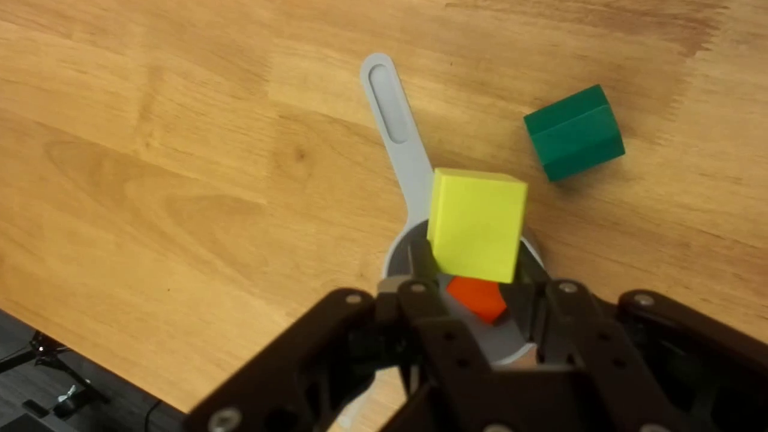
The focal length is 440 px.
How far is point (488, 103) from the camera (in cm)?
25.7
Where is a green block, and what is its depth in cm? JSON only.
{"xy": [574, 132], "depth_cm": 21.0}
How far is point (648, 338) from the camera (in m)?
0.114
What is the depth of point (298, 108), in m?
0.302
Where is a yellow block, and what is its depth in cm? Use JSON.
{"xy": [478, 198], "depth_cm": 14.7}
